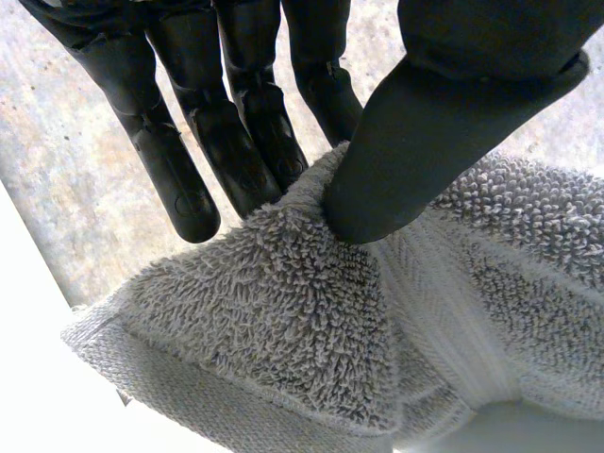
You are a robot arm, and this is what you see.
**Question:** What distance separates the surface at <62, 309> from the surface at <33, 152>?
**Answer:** 27 centimetres

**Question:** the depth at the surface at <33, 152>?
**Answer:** 62 centimetres

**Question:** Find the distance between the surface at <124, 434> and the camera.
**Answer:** 56 centimetres

